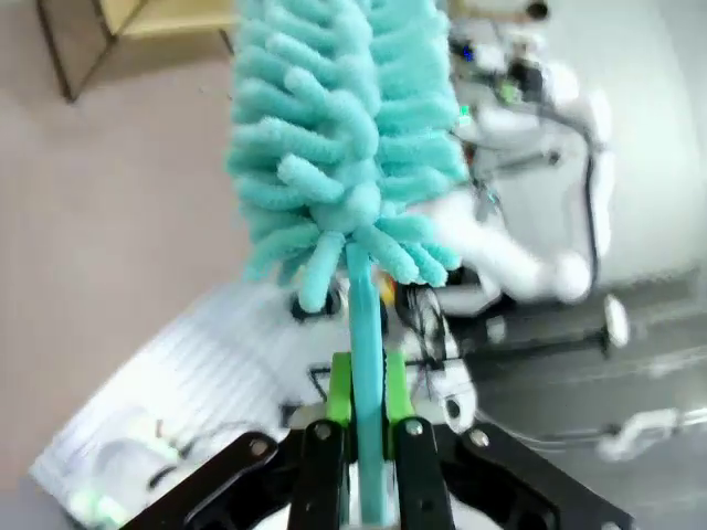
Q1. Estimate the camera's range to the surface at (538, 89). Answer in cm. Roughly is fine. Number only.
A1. 74

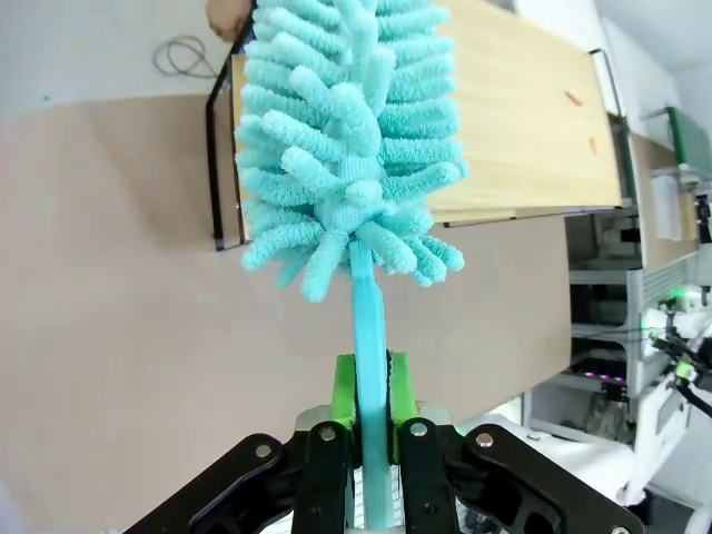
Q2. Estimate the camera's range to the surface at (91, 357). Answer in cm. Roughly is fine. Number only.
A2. 43

